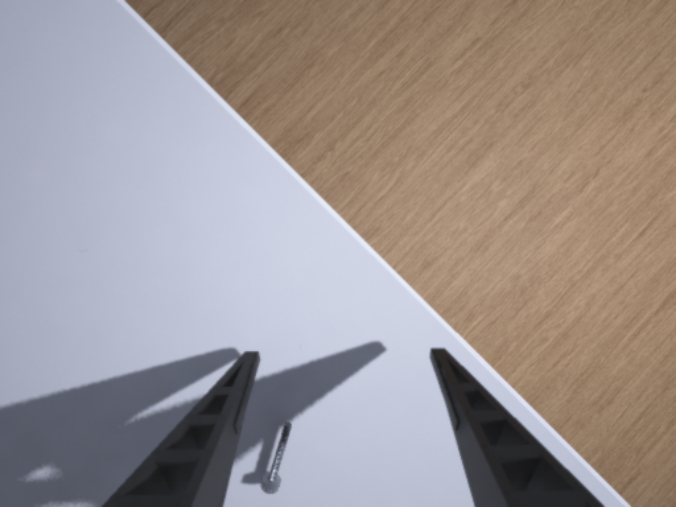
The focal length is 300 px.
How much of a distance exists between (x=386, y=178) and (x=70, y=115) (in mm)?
877

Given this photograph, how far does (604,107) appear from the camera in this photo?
983mm

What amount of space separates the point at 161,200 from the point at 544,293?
1.174 metres

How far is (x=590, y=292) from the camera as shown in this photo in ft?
3.335

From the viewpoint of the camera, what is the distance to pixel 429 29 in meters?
0.913

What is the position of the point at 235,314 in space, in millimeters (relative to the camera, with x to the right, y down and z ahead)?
(-38, 23, 111)

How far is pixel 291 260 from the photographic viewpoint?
0.112 metres

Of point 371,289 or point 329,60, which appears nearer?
point 371,289

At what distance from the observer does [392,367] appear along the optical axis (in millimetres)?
118

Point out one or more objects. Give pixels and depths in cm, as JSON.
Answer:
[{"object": "bolt", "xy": [272, 475], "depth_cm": 11.1}]

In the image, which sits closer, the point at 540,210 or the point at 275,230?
the point at 275,230

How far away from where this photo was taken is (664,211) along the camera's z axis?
1.027m

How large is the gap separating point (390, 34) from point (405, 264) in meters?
0.692

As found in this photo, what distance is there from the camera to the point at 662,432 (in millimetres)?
1076

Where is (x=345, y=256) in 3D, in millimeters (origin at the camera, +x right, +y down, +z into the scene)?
(3, 1, 114)

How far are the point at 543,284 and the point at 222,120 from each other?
1.155m

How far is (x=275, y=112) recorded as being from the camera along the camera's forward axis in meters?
0.882
